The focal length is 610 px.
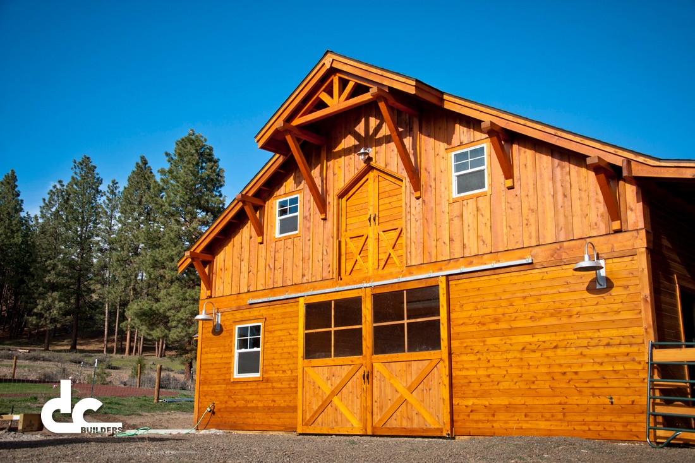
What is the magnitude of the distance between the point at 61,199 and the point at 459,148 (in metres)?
54.2

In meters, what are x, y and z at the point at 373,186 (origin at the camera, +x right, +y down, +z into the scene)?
(0.59, -1.01, 13.84)

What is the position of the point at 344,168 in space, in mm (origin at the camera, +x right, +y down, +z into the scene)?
(-83, -1504, 14555)

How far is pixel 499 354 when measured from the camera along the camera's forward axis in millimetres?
10938

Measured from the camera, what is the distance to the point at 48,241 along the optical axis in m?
57.7

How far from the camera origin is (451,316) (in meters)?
11.7

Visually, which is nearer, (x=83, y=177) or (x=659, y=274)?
(x=659, y=274)

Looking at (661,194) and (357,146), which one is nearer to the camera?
(661,194)

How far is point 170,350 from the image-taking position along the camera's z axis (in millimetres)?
60375

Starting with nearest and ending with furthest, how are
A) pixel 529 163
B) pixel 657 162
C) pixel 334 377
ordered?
pixel 657 162, pixel 529 163, pixel 334 377

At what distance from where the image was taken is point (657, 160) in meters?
9.65

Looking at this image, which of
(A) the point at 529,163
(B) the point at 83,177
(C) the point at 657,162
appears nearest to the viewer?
(C) the point at 657,162

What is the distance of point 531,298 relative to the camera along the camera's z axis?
35.3 ft

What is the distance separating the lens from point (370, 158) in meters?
14.0

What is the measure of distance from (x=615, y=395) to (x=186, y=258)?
38.0 ft

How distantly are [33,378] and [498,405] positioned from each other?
25.3m

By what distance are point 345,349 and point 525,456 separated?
555 centimetres

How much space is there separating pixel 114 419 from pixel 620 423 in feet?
46.3

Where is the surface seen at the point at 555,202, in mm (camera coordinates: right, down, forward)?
(3702, -517, 10875)

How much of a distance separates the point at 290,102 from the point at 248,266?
4424mm

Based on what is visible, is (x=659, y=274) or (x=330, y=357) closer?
(x=659, y=274)

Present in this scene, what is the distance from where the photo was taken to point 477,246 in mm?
11672

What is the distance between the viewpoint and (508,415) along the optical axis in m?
10.6
